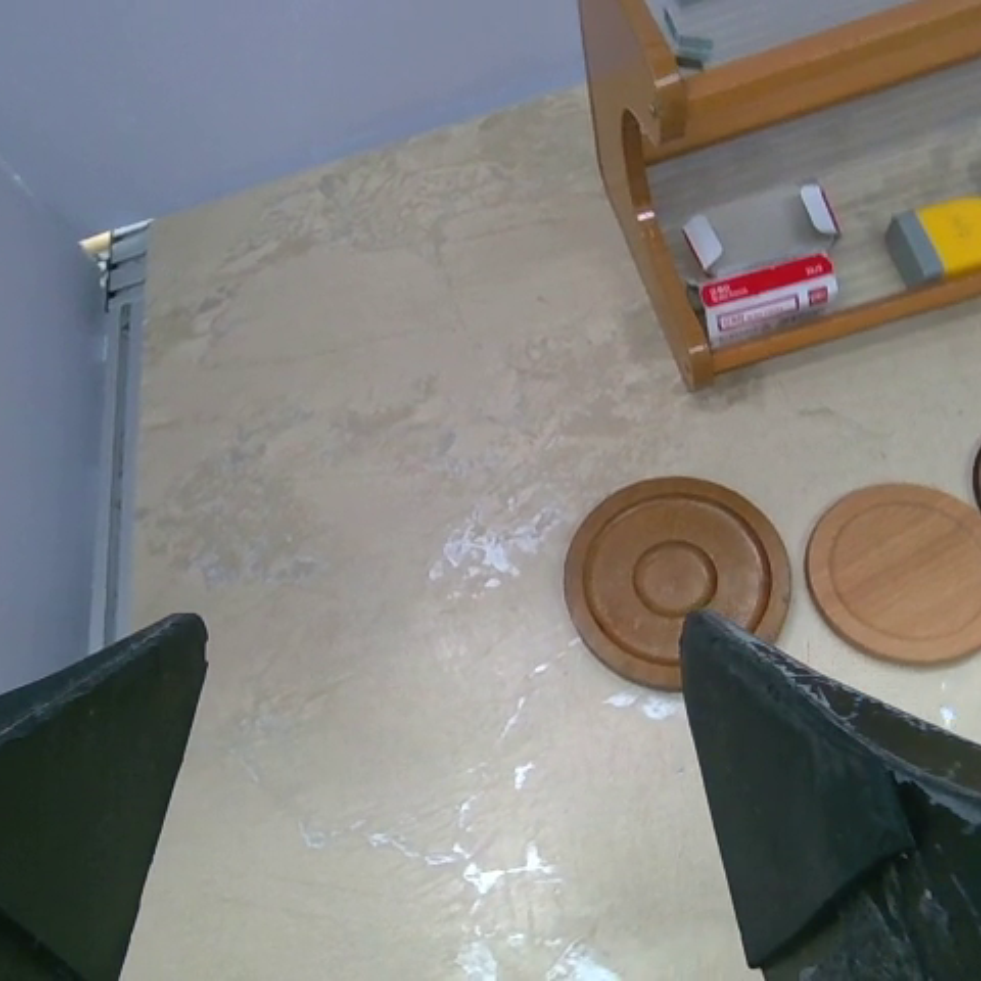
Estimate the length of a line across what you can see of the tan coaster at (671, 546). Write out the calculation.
Actual span ≈ 10.9 cm
Opposite edges: (577, 628), (770, 526)
Span in the image = √((770 - 577)² + (628 - 526)²) = 218 px
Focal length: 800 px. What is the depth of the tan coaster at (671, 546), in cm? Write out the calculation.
Depth = focal length × actual span / span in the image = 800 × 10.9 / 218 = 40.0 cm
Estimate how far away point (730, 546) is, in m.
0.40
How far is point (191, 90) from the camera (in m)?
0.55
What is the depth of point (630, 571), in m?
0.40
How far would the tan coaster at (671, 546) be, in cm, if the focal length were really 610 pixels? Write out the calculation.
Depth = focal length × actual span / span in the image = 610 × 10.9 / 218 = 30.5 cm
